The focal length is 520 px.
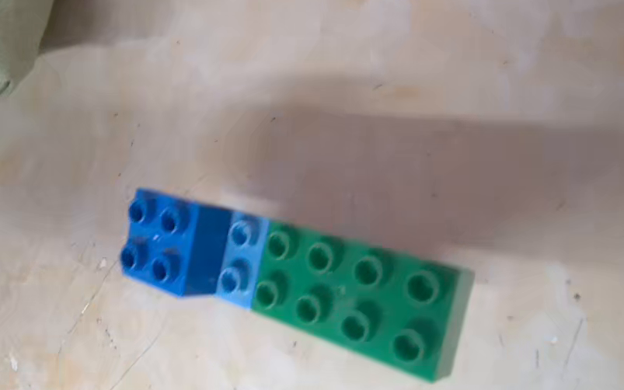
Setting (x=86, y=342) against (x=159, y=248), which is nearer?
(x=159, y=248)

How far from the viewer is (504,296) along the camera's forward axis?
0.226 meters

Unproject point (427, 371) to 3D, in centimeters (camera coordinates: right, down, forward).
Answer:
(3.1, 4.7, 15.7)

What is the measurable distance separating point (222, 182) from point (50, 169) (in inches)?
6.47

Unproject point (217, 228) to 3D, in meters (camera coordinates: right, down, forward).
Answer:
(-0.035, 0.011, 0.185)

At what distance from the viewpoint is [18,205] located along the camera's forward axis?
0.381m

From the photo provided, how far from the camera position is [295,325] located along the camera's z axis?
0.176 meters

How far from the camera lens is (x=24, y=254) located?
0.368 metres

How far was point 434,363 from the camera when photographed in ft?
0.513

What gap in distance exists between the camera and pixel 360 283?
164 mm

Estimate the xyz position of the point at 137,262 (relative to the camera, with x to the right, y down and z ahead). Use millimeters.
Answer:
(-64, 23, 182)

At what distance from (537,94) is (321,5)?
11.2cm

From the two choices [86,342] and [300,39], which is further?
[86,342]

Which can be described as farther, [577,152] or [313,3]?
[313,3]

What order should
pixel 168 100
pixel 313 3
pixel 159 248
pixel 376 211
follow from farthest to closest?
pixel 168 100
pixel 313 3
pixel 376 211
pixel 159 248

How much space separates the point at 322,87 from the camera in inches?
10.86

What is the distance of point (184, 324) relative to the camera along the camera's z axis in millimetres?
291

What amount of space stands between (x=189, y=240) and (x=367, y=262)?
0.059 metres

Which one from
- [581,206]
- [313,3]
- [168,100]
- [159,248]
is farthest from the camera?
[168,100]

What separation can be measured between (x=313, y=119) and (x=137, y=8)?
0.164m

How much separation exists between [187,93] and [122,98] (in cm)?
6.0

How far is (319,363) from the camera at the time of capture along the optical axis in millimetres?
253

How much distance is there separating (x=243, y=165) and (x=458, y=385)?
14.5 centimetres
